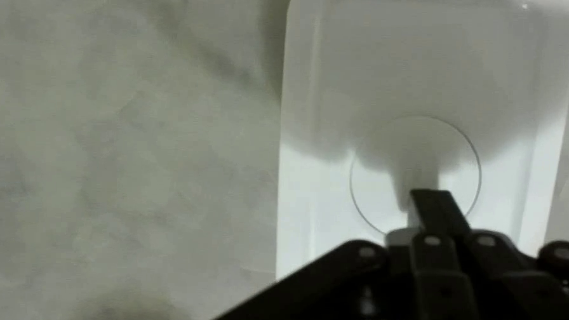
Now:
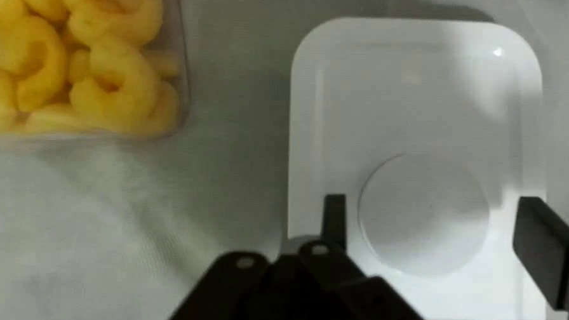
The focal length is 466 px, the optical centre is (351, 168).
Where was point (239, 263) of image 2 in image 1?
on the gripper
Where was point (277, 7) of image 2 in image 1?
hidden
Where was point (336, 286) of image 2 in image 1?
on the gripper
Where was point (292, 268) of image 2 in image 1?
on the gripper
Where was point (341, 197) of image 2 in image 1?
on the gripper
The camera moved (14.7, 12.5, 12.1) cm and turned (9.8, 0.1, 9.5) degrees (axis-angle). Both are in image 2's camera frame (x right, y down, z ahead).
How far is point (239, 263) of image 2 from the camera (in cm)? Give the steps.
Same point in image 1: it moves with the camera, so can't triangulate
Depth by eye ≈ 11.3 cm
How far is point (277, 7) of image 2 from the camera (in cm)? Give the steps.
Same point in image 1: hidden, so can't triangulate
Depth by eye ≈ 22.2 cm
